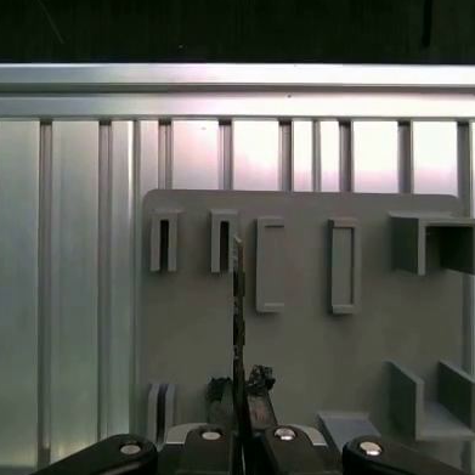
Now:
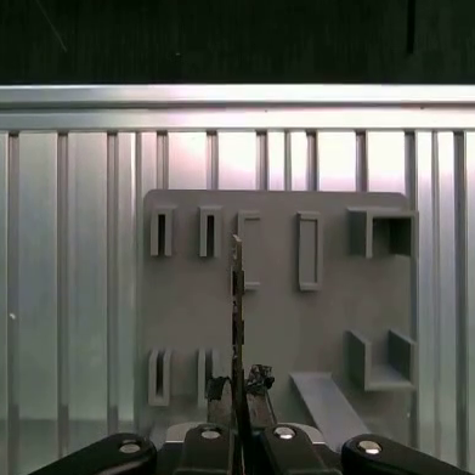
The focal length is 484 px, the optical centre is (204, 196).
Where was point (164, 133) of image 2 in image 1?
[168, 121]
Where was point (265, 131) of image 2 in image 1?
[289, 121]
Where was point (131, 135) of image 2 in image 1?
[128, 124]
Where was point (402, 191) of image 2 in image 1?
[454, 193]
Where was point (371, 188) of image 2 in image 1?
[416, 190]
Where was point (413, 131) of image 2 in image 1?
[467, 122]
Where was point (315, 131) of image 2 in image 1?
[349, 121]
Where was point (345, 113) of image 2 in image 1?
[385, 100]
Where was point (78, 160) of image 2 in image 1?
[64, 154]
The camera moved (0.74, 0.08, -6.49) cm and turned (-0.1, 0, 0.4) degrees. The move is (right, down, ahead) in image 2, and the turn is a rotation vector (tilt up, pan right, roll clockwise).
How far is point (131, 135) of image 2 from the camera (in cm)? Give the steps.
Same point in image 1: (128, 124)
Lens distortion: small
Corrected for the turn = (128, 124) rotated by (0.1, 0, -0.4) degrees = (127, 124)
Shift in y = 124 − 135 = -11 px
Pixels from centre = 124 − 196 = -72 px
Depth = (focal length × move down − pixels from centre × move ahead) / shift = (484 × 0.08 − (-72) × (-6.49)) / (-11) = (38.72 − 467.28) / (-11) = -428.56 / (-11) = 39.0 cm
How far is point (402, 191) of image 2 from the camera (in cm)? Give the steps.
Same point in image 1: (454, 193)
Lens distortion: small
Corrected for the turn = (454, 193) rotated by (0.1, 0, -0.4) degrees = (454, 190)
Shift in x = 454 − 402 = 52 px
Pixels from centre = 454 − 204 = 250 px
Depth = (focal length × move right − pixels from centre × move ahead) / shift = (484 × 0.74 − 250 × (-6.49)) / 52 = (358.16 − (-1622.5)) / 52 = 1980.66 / 52 = 38.1 cm
